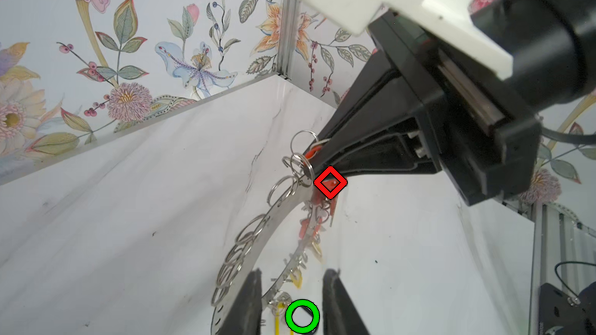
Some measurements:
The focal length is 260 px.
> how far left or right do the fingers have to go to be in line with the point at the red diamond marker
right: 29 millimetres
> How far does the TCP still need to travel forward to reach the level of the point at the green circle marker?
140 millimetres
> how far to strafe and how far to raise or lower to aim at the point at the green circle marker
right: 16 millimetres, down: 254 millimetres
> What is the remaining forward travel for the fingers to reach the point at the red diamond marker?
90 millimetres
